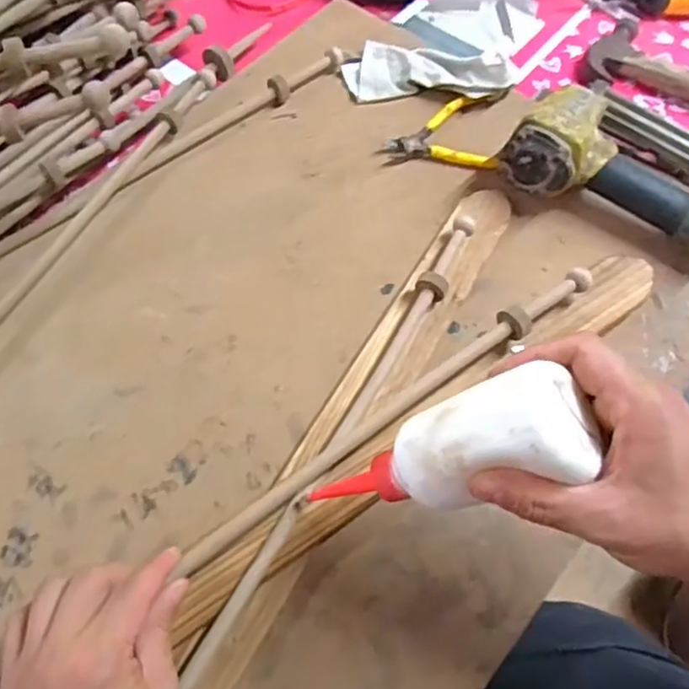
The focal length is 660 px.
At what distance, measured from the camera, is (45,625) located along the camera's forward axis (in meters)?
0.33

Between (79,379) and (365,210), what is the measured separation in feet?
0.93

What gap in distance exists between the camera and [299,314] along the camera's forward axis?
543 millimetres

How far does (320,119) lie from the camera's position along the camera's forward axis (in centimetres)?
63.8

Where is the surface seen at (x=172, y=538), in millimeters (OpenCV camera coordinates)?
(-119, 133, 442)

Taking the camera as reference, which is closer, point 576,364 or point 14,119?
point 576,364

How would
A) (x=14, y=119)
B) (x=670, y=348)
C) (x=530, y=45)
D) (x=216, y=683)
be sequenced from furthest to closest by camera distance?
1. (x=530, y=45)
2. (x=670, y=348)
3. (x=14, y=119)
4. (x=216, y=683)

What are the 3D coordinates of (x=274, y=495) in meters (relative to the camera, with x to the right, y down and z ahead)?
(-0.047, 0.100, 0.430)

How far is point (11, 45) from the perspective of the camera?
1.395 feet

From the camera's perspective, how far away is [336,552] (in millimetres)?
449

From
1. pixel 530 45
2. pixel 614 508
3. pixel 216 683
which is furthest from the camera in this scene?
pixel 530 45

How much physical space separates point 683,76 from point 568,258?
23.7cm

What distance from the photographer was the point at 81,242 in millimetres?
543

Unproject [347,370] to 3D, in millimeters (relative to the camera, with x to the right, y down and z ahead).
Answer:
(1, 21, 509)

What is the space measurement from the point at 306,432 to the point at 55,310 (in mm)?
225

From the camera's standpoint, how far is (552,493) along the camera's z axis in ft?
1.06

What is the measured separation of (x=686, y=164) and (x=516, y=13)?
0.27m

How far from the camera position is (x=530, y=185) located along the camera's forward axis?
0.57 meters

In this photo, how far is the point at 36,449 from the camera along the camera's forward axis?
0.47 m

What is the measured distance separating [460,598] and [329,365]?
19.1cm

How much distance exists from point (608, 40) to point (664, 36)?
0.07m

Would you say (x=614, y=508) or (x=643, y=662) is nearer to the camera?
(x=614, y=508)

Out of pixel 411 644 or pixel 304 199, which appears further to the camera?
pixel 304 199
